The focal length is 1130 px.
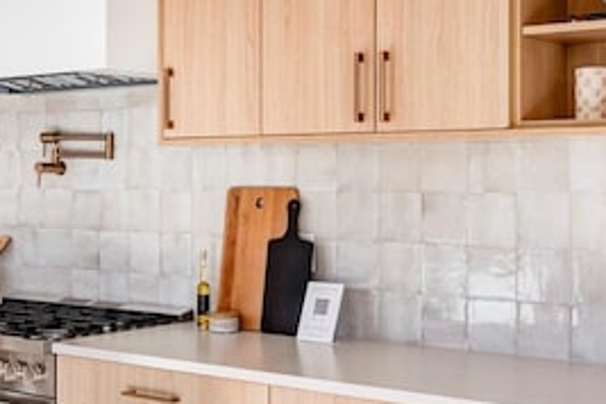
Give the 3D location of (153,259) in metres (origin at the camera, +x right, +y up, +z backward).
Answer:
(-0.50, -0.19, -3.73)

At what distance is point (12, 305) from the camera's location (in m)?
3.85

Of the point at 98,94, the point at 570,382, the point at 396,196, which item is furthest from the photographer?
the point at 98,94

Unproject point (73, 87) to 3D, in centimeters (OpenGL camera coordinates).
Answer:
(-77, 38, -375)

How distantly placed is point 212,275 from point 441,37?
123 centimetres

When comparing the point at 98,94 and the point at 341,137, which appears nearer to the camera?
the point at 341,137

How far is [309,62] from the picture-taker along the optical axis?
2.95m

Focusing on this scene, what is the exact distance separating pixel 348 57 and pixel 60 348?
1.11 m

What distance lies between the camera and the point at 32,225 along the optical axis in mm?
4084

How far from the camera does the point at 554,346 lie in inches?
114

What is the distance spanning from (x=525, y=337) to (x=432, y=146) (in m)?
0.56

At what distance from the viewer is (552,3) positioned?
2782 millimetres

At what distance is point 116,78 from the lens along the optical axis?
3.46m

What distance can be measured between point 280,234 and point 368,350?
1.74 ft

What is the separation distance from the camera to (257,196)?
11.3ft

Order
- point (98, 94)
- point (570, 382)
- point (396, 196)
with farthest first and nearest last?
1. point (98, 94)
2. point (396, 196)
3. point (570, 382)

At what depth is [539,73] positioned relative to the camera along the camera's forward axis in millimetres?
2725

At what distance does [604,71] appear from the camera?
2.66 metres

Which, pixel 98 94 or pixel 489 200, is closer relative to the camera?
pixel 489 200

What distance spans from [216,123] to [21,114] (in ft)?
4.16

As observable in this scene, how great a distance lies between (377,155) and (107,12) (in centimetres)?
86

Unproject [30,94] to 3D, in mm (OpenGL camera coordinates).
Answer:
(-978, 387, -3996)

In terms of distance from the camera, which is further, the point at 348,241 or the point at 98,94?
the point at 98,94
